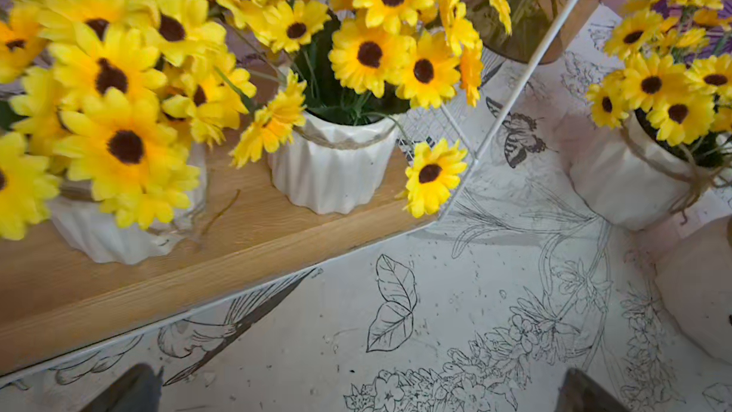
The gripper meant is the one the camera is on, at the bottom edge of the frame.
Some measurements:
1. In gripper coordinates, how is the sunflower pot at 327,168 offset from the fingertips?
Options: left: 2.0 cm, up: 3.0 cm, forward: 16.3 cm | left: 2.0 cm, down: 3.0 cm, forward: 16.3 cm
left: 2.0 cm, down: 3.0 cm, forward: 16.3 cm
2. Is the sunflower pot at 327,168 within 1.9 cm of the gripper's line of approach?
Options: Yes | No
No
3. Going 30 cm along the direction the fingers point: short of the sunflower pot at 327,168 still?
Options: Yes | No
No
